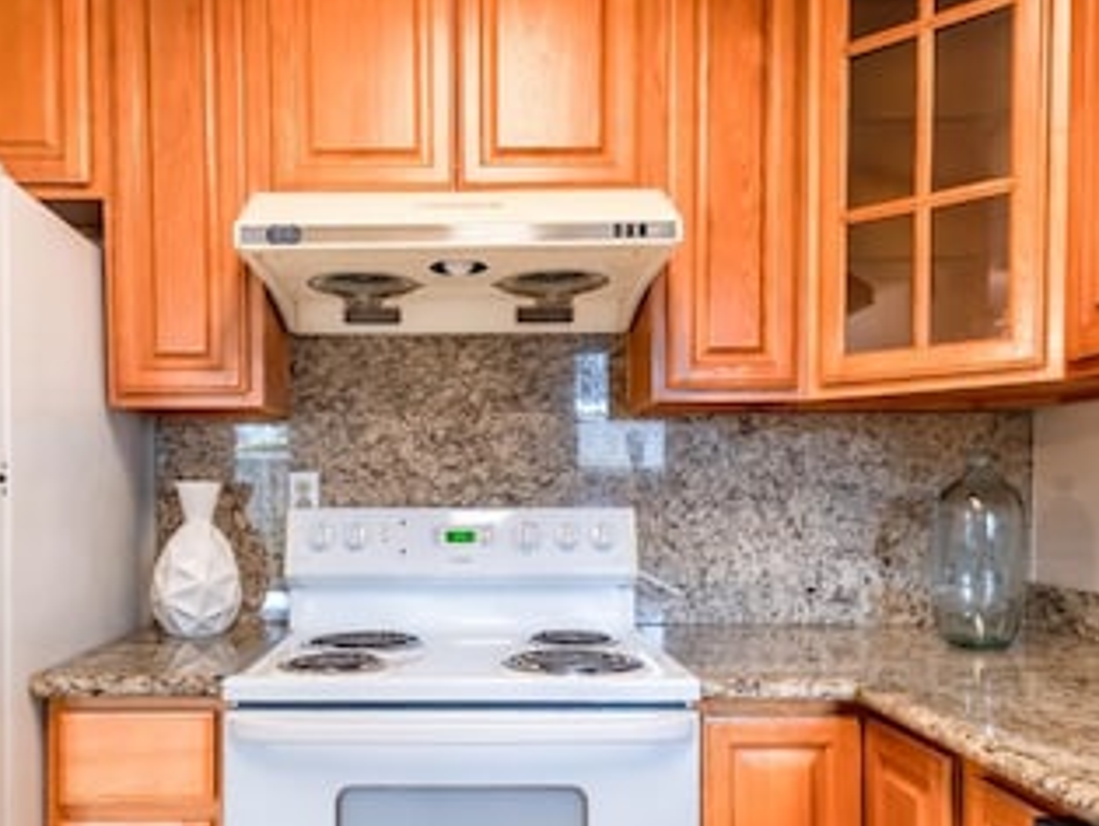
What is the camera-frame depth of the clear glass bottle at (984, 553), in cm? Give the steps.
Edges: (980, 456), (975, 649)
Physical span parallel to the image plane ≈ 39.3 cm
Apparent span = √((980 - 975)² + (649 - 456)²) = 193 px
Focal length ≈ 990 px
Depth = focal length · physical span / apparent span = 990 · 39.3 / 193 = 201.6 cm
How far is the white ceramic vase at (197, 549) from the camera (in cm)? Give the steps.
Edges: (197, 478), (197, 639)
Physical span parallel to the image plane ≈ 32.8 cm
Apparent span = 639 - 478 = 161 px
Depth = focal length · physical span / apparent span = 990 · 32.8 / 161 = 201.7 cm
